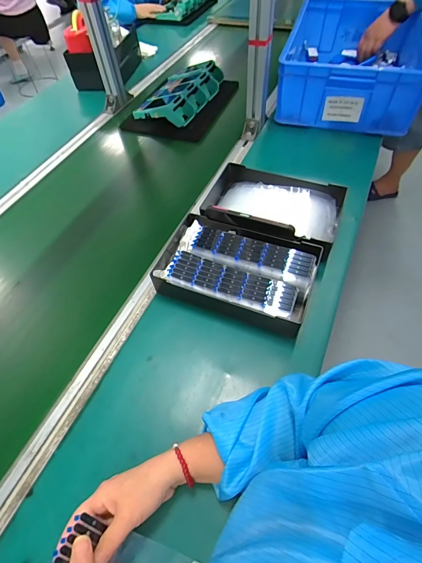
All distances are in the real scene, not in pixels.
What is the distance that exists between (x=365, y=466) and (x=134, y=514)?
260 mm

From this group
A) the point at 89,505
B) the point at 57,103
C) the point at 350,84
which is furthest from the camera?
the point at 57,103

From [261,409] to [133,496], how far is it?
6.67 inches

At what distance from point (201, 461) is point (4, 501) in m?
0.264

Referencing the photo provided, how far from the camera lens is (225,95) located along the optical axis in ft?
3.207

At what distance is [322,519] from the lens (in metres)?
0.232

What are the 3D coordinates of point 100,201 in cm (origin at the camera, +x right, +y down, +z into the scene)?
(-27.1, -19.6, 78.5)

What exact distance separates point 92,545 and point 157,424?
153 millimetres

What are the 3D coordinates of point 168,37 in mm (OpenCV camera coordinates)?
(-176, -1000, 1308)

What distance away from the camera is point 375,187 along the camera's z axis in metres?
1.750

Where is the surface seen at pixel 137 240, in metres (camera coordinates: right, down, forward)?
(-0.162, -0.089, 0.700)

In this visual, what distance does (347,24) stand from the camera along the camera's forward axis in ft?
3.262

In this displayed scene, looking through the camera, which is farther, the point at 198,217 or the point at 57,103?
the point at 57,103

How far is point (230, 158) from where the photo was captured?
801mm

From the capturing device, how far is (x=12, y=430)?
0.505 meters

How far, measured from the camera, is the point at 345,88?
2.430 ft

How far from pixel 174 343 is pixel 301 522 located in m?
0.312

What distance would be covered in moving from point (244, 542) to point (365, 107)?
0.878 m

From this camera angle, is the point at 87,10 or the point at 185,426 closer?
the point at 185,426

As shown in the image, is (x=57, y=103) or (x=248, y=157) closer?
(x=248, y=157)

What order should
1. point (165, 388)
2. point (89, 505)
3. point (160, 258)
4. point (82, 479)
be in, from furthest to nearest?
1. point (160, 258)
2. point (165, 388)
3. point (82, 479)
4. point (89, 505)

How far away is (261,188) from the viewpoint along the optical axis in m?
0.660

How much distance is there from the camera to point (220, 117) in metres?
0.898
